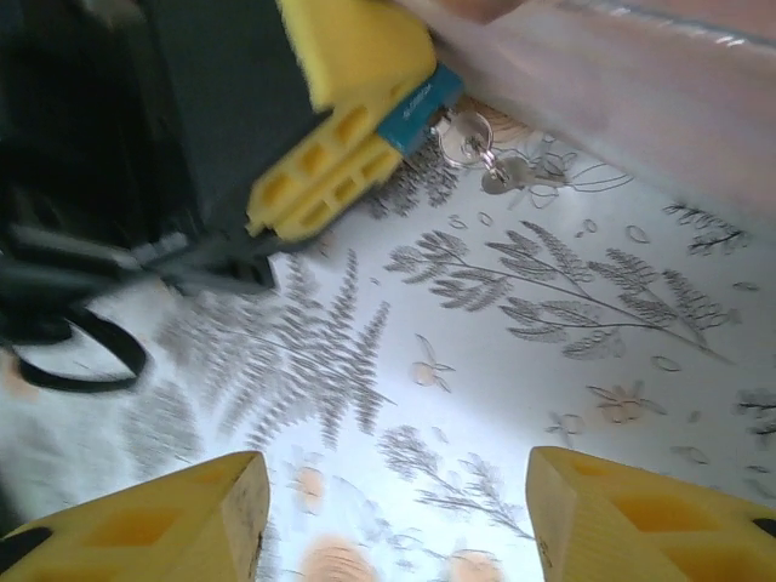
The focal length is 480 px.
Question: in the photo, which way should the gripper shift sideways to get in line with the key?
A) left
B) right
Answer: B) right

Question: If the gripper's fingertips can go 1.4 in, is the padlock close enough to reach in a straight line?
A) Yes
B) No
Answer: B) No

